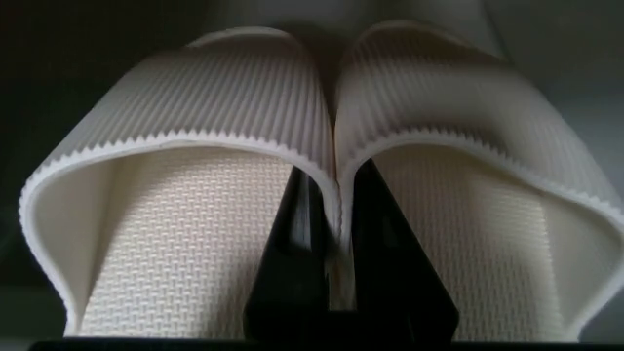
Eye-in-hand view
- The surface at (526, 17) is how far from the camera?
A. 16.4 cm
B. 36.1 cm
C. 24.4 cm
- C
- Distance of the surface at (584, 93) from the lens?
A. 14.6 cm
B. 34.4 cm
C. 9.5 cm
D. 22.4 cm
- D
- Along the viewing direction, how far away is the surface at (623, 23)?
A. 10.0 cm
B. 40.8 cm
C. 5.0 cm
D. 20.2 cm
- D
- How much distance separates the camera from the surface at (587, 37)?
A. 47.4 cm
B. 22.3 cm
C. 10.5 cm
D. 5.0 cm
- B
